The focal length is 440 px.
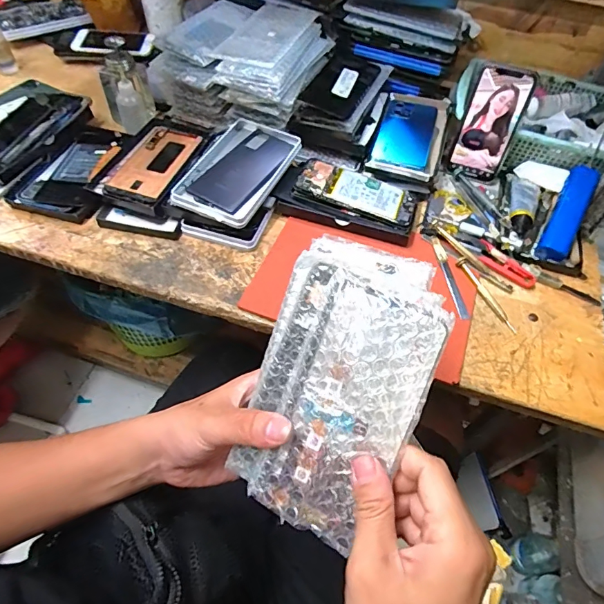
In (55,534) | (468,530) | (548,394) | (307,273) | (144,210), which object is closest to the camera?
(468,530)

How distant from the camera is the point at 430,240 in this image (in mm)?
569

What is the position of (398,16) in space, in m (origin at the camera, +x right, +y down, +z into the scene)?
(0.140, -0.415, 0.634)

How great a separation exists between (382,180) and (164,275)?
1.065ft

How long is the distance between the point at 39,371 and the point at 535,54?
1262 millimetres

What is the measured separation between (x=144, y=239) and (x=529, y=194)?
20.65 inches

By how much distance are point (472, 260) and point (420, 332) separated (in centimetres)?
32.5

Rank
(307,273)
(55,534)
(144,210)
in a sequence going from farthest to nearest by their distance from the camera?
1. (144,210)
2. (55,534)
3. (307,273)

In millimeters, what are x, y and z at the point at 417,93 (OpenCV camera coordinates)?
(183, -332, 693)

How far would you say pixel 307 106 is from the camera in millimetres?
599

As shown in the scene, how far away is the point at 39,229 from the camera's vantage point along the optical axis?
540 mm

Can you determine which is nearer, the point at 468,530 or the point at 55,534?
the point at 468,530

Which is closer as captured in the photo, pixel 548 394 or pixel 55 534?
pixel 55 534

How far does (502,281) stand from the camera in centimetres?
53.8

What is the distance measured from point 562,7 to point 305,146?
1.378ft

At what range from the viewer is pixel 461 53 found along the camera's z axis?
0.710 meters

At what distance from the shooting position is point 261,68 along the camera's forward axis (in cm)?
55.3

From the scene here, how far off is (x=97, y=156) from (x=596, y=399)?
677mm

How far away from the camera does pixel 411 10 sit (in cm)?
62.2

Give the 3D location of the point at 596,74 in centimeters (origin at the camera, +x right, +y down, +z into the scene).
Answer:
(45.1, -34.8, 66.8)

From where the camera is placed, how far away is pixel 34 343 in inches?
44.28

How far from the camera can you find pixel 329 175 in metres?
0.599
